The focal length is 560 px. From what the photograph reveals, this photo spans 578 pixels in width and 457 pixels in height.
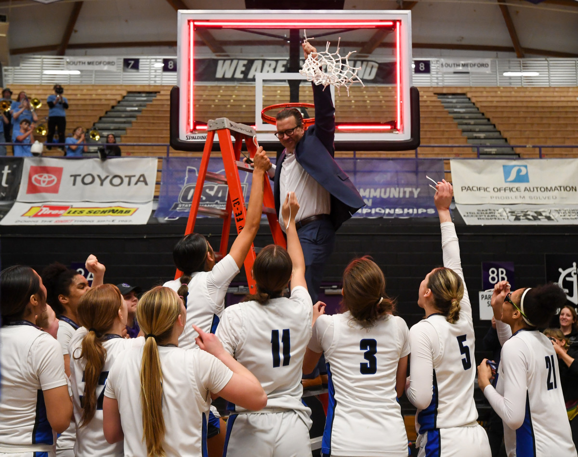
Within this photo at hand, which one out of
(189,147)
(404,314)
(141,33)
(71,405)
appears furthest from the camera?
(141,33)

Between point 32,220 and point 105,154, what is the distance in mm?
1643

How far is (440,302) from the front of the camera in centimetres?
299

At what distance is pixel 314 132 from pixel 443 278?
1.57 m

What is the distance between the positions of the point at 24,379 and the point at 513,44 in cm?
2036

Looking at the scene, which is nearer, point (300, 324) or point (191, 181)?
point (300, 324)

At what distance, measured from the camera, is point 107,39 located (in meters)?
19.6

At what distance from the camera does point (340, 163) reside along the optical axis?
9.45 metres

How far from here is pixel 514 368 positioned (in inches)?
119

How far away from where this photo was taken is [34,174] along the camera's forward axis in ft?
31.5

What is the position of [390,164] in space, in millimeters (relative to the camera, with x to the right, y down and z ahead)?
(1748, -1095, 9531)

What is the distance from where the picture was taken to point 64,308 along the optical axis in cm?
347

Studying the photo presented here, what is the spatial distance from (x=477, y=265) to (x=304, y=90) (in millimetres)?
4868

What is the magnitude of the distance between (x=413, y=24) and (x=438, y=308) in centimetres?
1733

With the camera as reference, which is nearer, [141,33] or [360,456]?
[360,456]

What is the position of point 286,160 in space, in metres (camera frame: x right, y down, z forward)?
(-0.02, -0.51, 4.19)

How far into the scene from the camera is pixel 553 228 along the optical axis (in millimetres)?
9102

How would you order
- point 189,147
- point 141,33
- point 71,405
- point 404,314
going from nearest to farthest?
point 71,405 < point 189,147 < point 404,314 < point 141,33

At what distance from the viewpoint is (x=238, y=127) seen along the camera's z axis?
13.7 feet

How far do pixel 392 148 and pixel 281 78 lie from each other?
1.30 m

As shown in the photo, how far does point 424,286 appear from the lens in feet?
10.0

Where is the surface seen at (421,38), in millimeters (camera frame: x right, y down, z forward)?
(4552, -6542, 19125)

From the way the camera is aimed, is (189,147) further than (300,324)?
Yes
